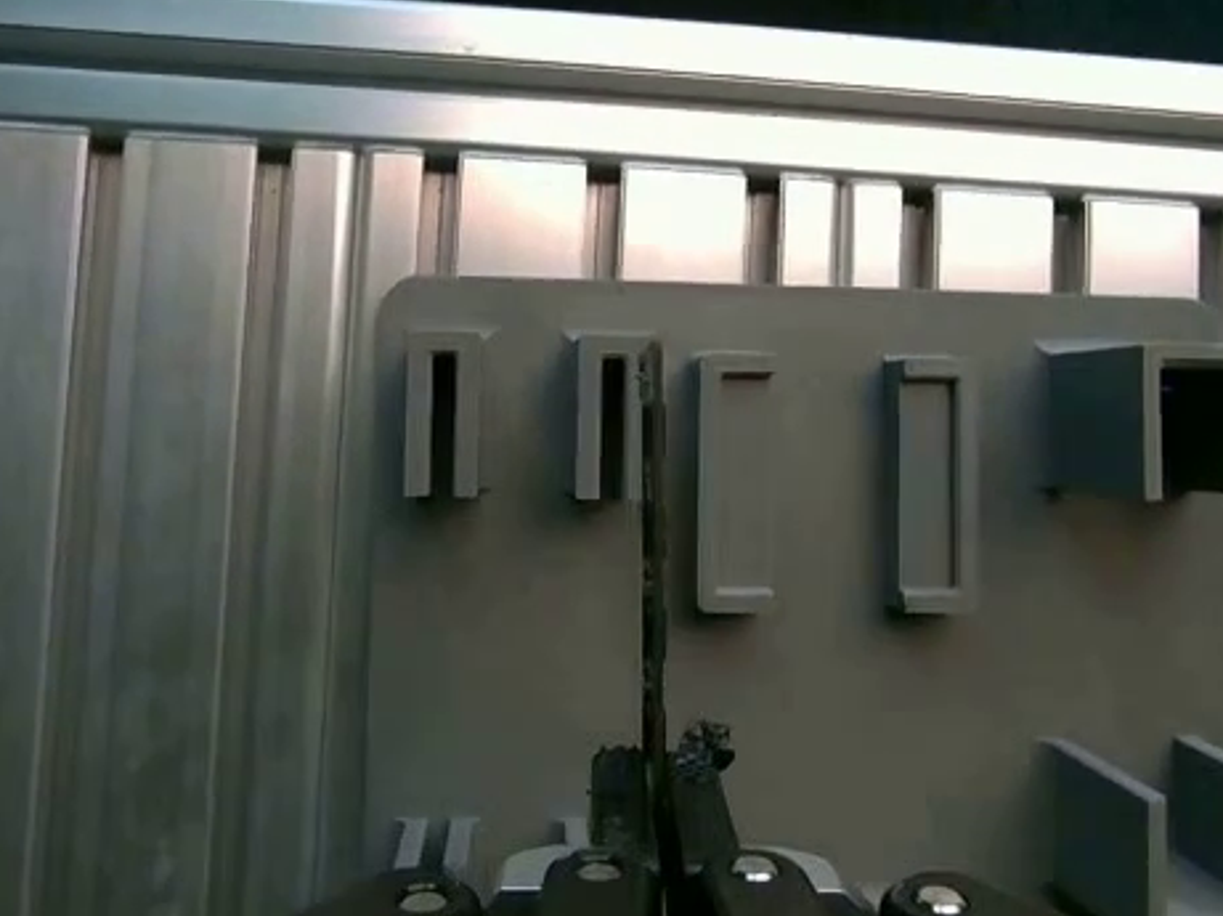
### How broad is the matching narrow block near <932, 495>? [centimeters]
2.0

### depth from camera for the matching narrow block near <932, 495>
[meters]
0.241

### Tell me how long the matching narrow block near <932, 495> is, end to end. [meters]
0.058

